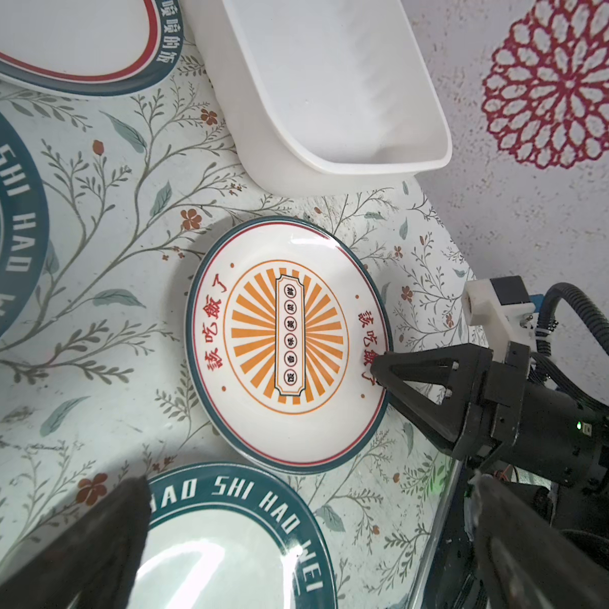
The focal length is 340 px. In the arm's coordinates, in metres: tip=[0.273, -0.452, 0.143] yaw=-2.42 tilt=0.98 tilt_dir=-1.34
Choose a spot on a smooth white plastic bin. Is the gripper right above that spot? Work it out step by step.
Smooth white plastic bin: pixel (326, 96)
Where the gripper would land: (186, 465)
Gap right in the image ≈ 0.104 m
Gap up in the image ≈ 0.329 m
Image right, in the arm's axes = (cos(yaw), sin(yaw)) = (cos(-2.42), sin(-2.42)) = (-0.751, -0.661)
Image up, in the arm's axes = (-sin(yaw), cos(yaw)) = (0.661, -0.751)
Move = gap right × image right + gap up × image up = 0.104 × (-0.751, -0.661) + 0.329 × (0.661, -0.751) = (0.139, -0.316) m
Target = tip + move = (0.273, -0.452) + (0.139, -0.316) = (0.412, -0.768) m
Length of the move = √(0.139² + (-0.316)²) = 0.345 m
Lined up (within 0.02 m)? 0.345 ≥ 0.02, so no
